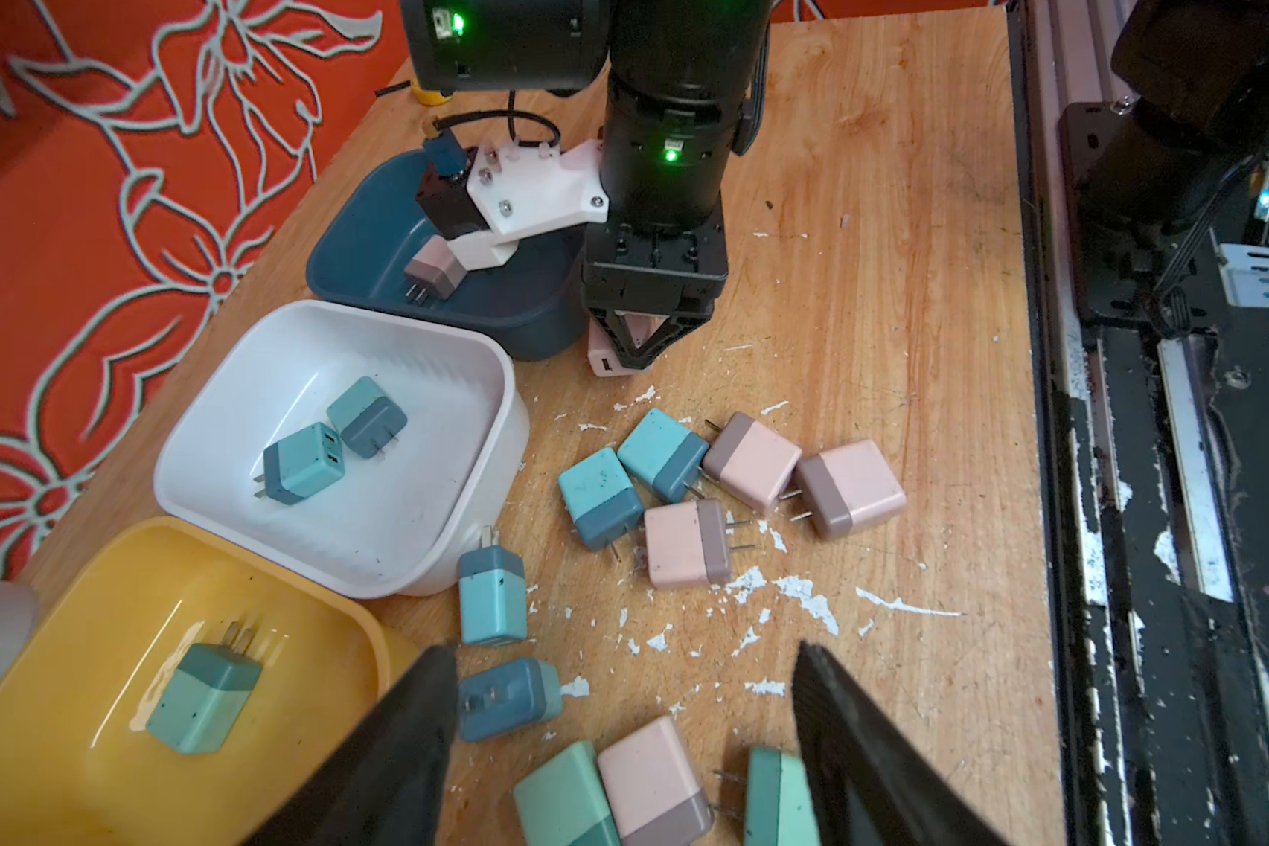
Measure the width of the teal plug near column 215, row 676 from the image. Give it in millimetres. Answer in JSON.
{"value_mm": 45}
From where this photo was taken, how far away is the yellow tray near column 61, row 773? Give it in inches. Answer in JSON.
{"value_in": 11.9}
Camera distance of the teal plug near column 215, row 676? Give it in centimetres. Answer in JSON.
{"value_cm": 29.8}
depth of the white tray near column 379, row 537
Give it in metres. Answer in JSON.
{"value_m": 0.349}
